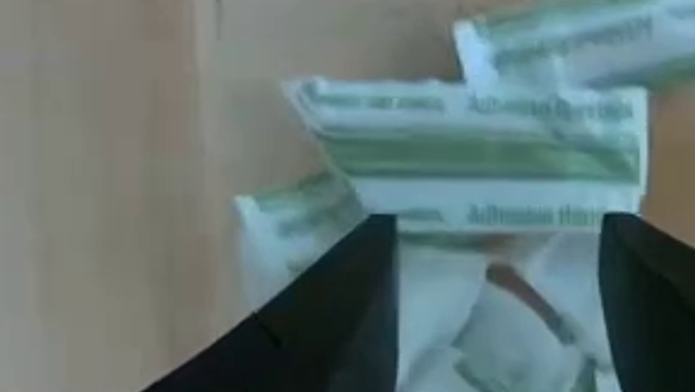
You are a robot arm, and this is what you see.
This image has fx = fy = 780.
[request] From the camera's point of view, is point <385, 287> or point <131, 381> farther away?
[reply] Point <131, 381>.
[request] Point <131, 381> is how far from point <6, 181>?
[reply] 4.2 cm.
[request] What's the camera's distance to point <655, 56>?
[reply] 11.2 cm.
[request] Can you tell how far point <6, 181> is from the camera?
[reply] 14.7 cm.
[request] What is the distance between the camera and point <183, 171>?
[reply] 13.8 cm.
